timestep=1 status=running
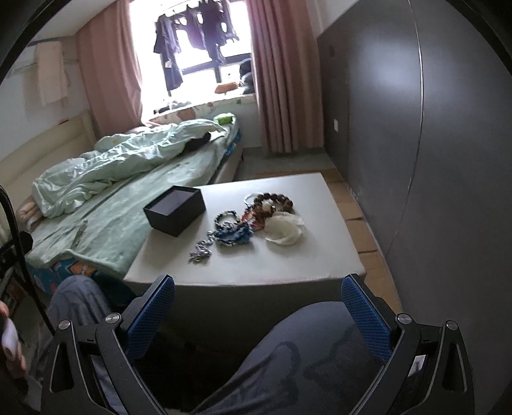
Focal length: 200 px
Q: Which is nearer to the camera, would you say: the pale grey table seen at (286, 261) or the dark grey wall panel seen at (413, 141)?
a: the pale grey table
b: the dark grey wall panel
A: a
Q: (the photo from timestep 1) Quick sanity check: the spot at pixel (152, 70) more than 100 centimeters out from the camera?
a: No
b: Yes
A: b
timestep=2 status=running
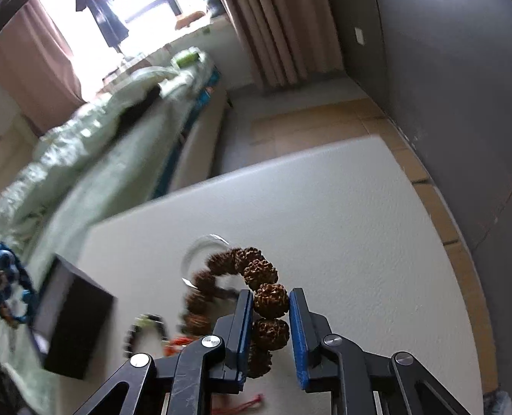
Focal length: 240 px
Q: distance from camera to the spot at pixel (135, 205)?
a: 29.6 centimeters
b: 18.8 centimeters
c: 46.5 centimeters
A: c
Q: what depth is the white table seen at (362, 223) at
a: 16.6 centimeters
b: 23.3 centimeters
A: a
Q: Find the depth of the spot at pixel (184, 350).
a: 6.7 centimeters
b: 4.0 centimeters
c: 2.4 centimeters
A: a
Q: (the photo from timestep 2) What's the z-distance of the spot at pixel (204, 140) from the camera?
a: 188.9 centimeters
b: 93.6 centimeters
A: b
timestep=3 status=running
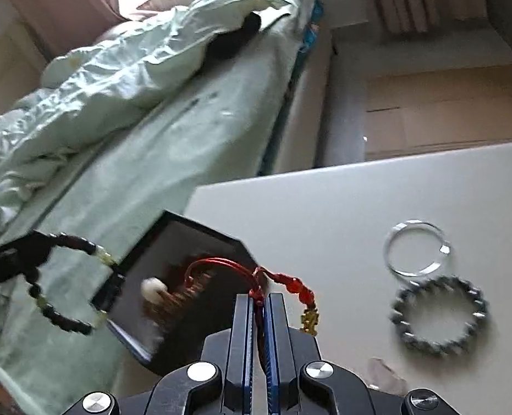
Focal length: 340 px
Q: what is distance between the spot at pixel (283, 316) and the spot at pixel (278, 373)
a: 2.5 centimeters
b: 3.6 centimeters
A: a
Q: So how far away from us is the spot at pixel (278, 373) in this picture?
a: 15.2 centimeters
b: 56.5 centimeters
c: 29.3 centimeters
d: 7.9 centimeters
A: d
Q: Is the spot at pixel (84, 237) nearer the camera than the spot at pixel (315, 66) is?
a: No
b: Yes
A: b
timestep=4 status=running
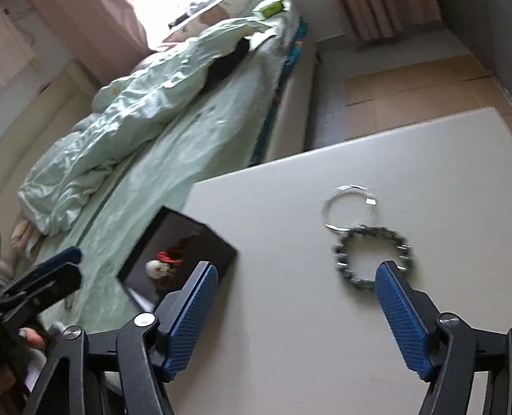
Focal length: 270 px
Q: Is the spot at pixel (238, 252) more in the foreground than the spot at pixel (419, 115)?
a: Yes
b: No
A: a
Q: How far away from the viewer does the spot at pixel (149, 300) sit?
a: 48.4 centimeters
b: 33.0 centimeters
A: b
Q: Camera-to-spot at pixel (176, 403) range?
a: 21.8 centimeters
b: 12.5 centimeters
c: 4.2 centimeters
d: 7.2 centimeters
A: a
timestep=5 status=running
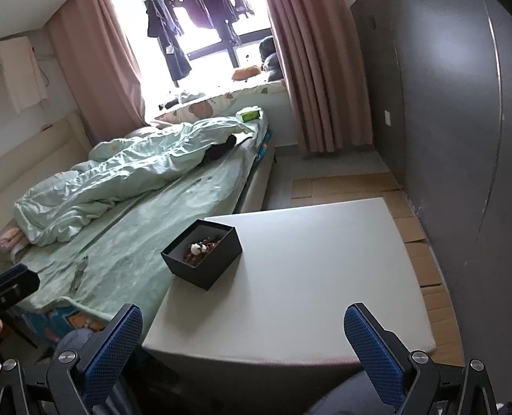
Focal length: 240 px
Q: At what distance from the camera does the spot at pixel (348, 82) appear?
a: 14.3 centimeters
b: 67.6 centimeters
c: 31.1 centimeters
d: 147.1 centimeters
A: d
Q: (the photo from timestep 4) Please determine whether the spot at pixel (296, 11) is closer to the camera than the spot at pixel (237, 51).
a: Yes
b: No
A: b
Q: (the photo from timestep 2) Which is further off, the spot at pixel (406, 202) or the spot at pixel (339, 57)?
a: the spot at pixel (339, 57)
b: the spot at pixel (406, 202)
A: a
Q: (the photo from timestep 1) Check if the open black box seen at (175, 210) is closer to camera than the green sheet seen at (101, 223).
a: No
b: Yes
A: b
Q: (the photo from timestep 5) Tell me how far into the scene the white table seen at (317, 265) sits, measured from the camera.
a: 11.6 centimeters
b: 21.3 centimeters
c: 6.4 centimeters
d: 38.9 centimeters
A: d
